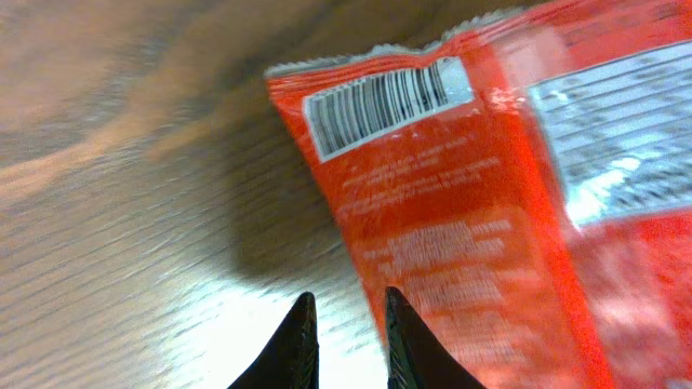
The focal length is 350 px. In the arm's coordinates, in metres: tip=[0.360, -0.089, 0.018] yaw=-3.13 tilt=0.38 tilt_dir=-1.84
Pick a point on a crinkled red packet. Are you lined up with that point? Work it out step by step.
Crinkled red packet: pixel (493, 142)
Where the gripper would land: (333, 286)
Error right in the picture ≈ 0.052 m
Error up in the picture ≈ 0.050 m
Picture right, in the arm's axes = (cos(yaw), sin(yaw)) = (cos(-3.13), sin(-3.13)) = (-1.000, -0.012)
Picture up, in the arm's axes = (-sin(yaw), cos(yaw)) = (0.012, -1.000)
Move = error right × picture right + error up × picture up = 0.052 × (-1.000, -0.012) + 0.050 × (0.012, -1.000) = (-0.051, -0.051) m
Goal = tip + move = (0.360, -0.089) + (-0.051, -0.051) = (0.309, -0.140) m
Distance to move = √((-0.051)² + (-0.051)²) = 0.072 m
Lined up (within 0.02 m)? 0.072 ≥ 0.02, so no
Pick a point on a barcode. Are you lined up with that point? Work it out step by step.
Barcode: pixel (357, 111)
Where the gripper would land: (333, 286)
Error right in the picture ≈ 0.007 m
Error up in the picture ≈ 0.061 m
Picture right, in the arm's axes = (cos(yaw), sin(yaw)) = (cos(-3.13), sin(-3.13)) = (-1.000, -0.012)
Picture up, in the arm's axes = (-sin(yaw), cos(yaw)) = (0.012, -1.000)
Move = error right × picture right + error up × picture up = 0.007 × (-1.000, -0.012) + 0.061 × (0.012, -1.000) = (-0.006, -0.061) m
Goal = tip + move = (0.360, -0.089) + (-0.006, -0.061) = (0.354, -0.150) m
Distance to move = √((-0.006)² + (-0.061)²) = 0.061 m
Lined up (within 0.02 m)? 0.061 ≥ 0.02, so no
